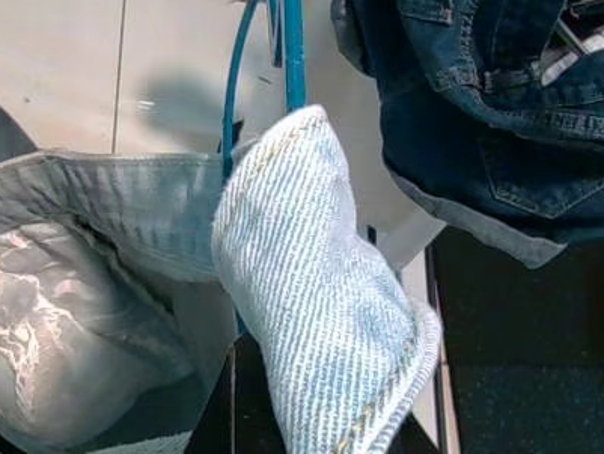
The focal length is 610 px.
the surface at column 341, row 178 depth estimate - 9 cm
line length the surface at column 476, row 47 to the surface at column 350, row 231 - 39 cm
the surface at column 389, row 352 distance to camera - 7 cm
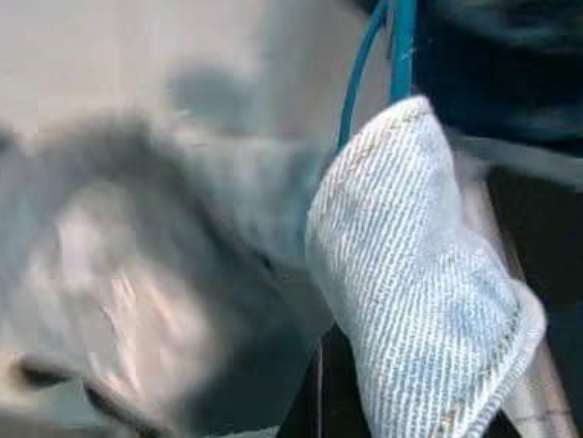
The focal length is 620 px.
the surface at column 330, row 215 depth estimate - 8 cm
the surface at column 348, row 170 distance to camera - 9 cm
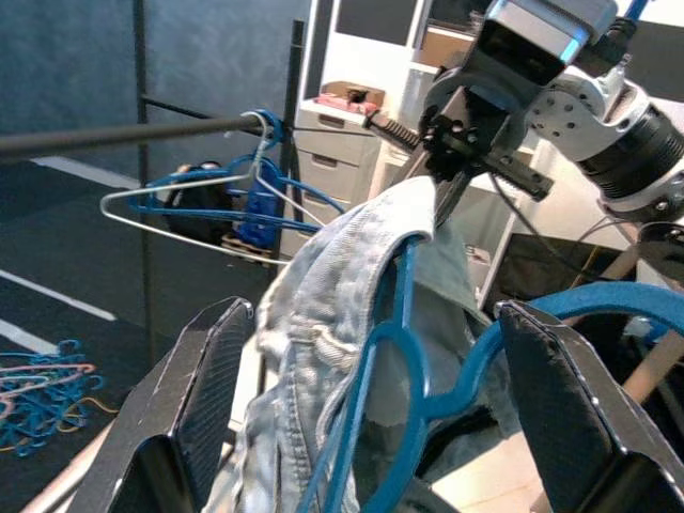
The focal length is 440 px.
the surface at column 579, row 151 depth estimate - 31 cm
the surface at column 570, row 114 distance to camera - 29 cm
